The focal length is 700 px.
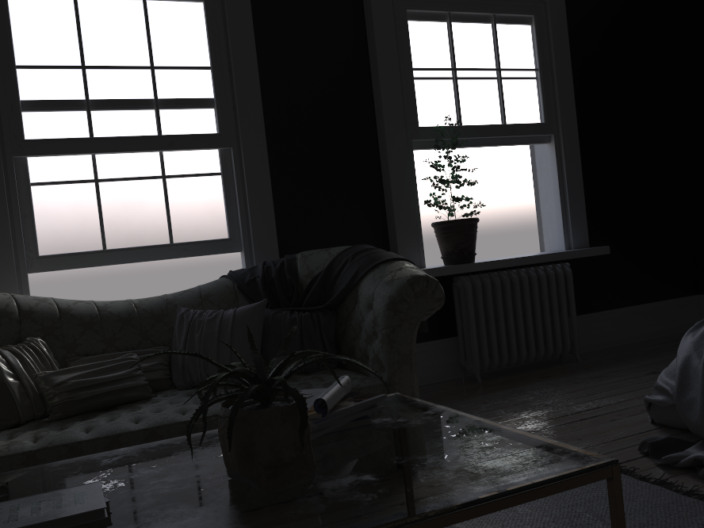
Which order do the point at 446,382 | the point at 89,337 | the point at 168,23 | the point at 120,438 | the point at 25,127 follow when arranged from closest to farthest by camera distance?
the point at 120,438, the point at 89,337, the point at 25,127, the point at 168,23, the point at 446,382

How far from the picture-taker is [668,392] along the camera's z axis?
134 inches

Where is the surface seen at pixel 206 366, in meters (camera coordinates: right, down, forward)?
(-0.79, 0.56, 3.81)

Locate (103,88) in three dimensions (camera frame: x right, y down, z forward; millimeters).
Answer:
(-1602, -1131, 4566)

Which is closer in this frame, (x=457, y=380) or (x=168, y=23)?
(x=168, y=23)

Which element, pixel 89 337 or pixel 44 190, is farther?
pixel 44 190

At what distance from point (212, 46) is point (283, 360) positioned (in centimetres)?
362

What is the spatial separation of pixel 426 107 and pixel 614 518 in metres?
4.33

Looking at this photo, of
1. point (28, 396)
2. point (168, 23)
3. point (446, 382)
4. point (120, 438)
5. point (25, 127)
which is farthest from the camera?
point (446, 382)

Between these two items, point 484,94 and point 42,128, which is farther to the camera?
point 484,94

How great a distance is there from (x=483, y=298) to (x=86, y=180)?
297 cm

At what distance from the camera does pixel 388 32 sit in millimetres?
5326

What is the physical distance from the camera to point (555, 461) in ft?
5.25

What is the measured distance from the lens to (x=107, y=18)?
4.59 meters

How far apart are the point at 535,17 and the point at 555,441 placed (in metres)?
4.97

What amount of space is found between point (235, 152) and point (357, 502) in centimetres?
371

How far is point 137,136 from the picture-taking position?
15.2 feet

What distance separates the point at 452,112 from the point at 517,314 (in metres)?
1.68

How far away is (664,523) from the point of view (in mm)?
2489

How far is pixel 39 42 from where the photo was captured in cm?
442

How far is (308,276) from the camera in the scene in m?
4.24

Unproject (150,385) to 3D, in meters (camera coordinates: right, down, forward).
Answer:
(-1.09, 0.66, 3.80)

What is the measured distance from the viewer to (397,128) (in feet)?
17.5
